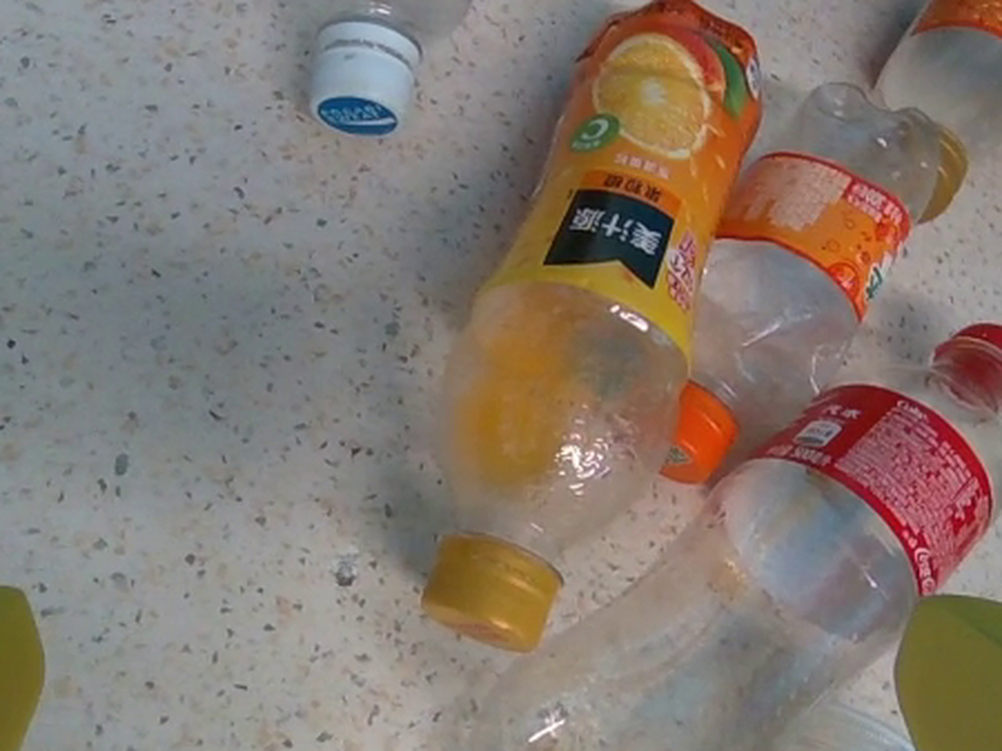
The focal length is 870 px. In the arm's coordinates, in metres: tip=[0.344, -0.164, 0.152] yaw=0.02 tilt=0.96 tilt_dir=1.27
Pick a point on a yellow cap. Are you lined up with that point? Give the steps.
Yellow cap: pixel (497, 591)
Spot straight below the gripper: (230, 671)
Error right in the image: about 0.049 m
Error up in the image: about 0.017 m
Image right, in the arm's axes = (cos(yaw), sin(yaw)) = (cos(0.02), sin(0.02)) = (1.000, 0.020)
Image up, in the arm's axes = (-sin(yaw), cos(yaw)) = (-0.020, 1.000)
Move = error right * image right + error up * image up = 0.049 * (1.000, 0.020) + 0.017 * (-0.020, 1.000) = (0.049, 0.018) m
New position = tip + move = (0.344, -0.164) + (0.049, 0.018) = (0.393, -0.146) m
Length of the move = sqrt(0.049^2 + 0.018^2) = 0.052 m
Lined up (within 0.02 m)? 0.052 >= 0.02, so no
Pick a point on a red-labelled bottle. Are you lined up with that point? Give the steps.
Red-labelled bottle: pixel (845, 509)
Spot straight below the gripper: (230, 671)
Error right in the image: about 0.143 m
Error up in the image: about 0.040 m
Image right, in the arm's axes = (cos(yaw), sin(yaw)) = (cos(0.02), sin(0.02)) = (1.000, 0.020)
Image up, in the arm's axes = (-sin(yaw), cos(yaw)) = (-0.020, 1.000)
Move = error right * image right + error up * image up = 0.143 * (1.000, 0.020) + 0.040 * (-0.020, 1.000) = (0.142, 0.043) m
New position = tip + move = (0.344, -0.164) + (0.142, 0.043) = (0.486, -0.121) m
Length of the move = sqrt(0.142^2 + 0.043^2) = 0.148 m
Lined up (within 0.02 m)? 0.148 >= 0.02, so no
